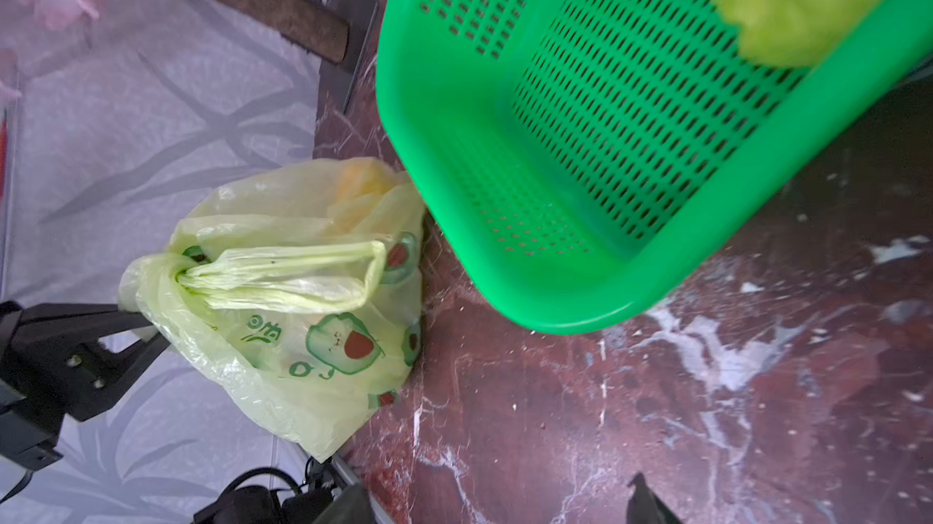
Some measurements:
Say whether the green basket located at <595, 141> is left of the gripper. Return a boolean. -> False
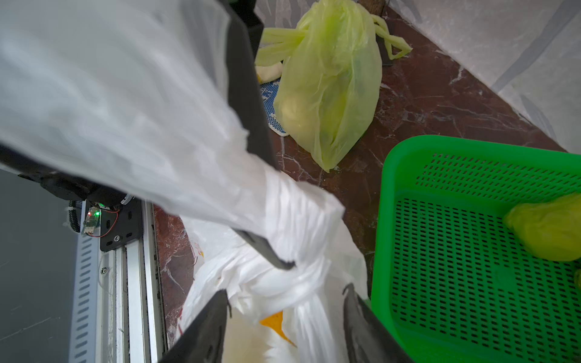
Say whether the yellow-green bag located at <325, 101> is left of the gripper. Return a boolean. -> False
